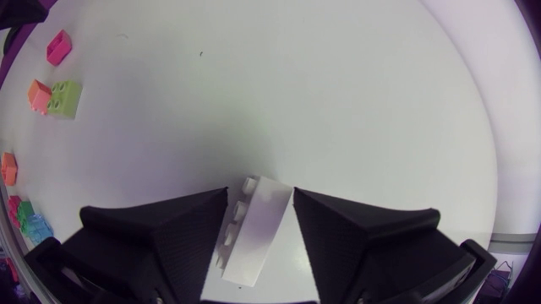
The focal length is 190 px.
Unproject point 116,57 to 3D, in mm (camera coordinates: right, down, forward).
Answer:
(-133, -76, 123)

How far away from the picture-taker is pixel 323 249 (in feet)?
0.23

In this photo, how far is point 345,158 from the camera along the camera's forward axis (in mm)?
140

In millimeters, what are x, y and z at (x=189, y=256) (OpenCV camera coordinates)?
(-29, 45, 63)

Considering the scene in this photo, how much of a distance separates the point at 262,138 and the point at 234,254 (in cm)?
7.7

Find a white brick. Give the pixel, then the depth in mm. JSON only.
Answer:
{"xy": [253, 228], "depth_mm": 93}

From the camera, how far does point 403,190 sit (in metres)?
0.15

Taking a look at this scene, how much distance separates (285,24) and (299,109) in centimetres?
8.5

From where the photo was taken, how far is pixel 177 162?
121mm

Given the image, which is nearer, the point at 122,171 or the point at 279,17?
the point at 122,171

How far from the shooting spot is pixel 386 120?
15.4 cm

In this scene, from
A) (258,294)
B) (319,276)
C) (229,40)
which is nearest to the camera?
(319,276)

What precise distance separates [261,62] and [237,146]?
6.8 cm

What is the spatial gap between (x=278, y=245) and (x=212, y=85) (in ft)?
0.41

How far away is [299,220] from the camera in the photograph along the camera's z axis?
0.10 metres

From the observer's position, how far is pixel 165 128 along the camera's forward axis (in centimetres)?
12.3

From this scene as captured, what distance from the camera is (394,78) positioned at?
0.547 ft

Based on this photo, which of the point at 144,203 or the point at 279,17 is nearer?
the point at 144,203
